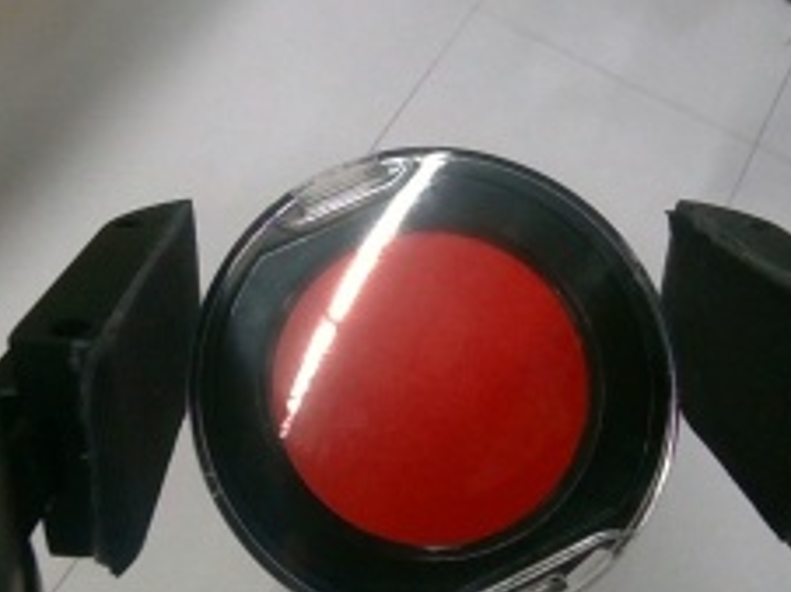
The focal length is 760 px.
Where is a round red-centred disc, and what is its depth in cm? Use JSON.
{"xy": [432, 387], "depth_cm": 8.9}
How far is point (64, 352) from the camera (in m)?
0.07
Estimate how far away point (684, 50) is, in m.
0.23
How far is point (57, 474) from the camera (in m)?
0.08
